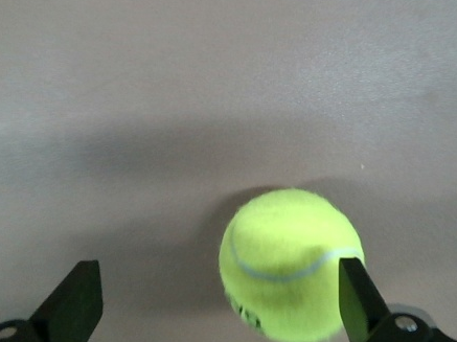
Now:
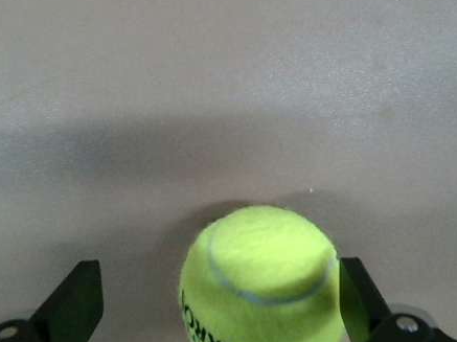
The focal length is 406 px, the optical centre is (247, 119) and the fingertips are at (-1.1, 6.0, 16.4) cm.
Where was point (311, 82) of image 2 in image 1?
[360, 69]
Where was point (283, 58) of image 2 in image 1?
[335, 48]
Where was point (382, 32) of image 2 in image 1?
[424, 24]
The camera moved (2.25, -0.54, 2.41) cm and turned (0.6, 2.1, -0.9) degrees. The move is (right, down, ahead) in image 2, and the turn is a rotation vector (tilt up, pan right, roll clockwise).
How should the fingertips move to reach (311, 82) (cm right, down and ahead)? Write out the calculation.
Match in image 1: (360, 69)
Lens distortion: small
Corrected for the turn = (360, 69) rotated by (-0.6, -2.1, 0.9) degrees = (345, 75)
Shift in x = 345 - 311 = 34 px
Pixels from centre = 345 - 247 = 98 px
Depth = (focal length * move right - pixels from centre * move ahead) / shift = (406 * 2.25 - 98 * 2.41) / 34 = (913.5 - 236.18) / 34 = 677.32 / 34 = 19.9 cm
Right of the camera = (x - centre x) * depth / focal length = (311 - 247) * 19.9 / 406 = 3.1 cm
Down from the camera = (y - centre y) * depth / focal length = (82 - 119) * 19.9 / 406 = -1.8 cm
Offset = (right, down, depth) - fingertips = (3.1, -1.8, 19.9) - (-1.1, 6.0, 16.4) = (4.2, -7.8, 3.5) cm
Between the fingers? no
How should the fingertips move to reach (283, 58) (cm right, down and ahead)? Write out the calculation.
Match in image 1: (335, 48)
Lens distortion: small
Corrected for the turn = (335, 48) rotated by (-0.6, -2.1, 0.9) degrees = (320, 54)
Shift in x = 320 - 283 = 37 px
Pixels from centre = 320 - 247 = 73 px
Depth = (focal length * move right - pixels from centre * move ahead) / shift = (406 * 2.25 - 73 * 2.41) / 37 = (913.5 - 175.93) / 37 = 737.57 / 37 = 19.9 cm
Right of the camera = (x - centre x) * depth / focal length = (283 - 247) * 19.9 / 406 = 1.8 cm
Down from the camera = (y - centre y) * depth / focal length = (58 - 119) * 19.9 / 406 = -3.0 cm
Offset = (right, down, depth) - fingertips = (1.8, -3.0, 19.9) - (-1.1, 6.0, 16.4) = (2.9, -9.0, 3.5) cm
Between the fingers? no
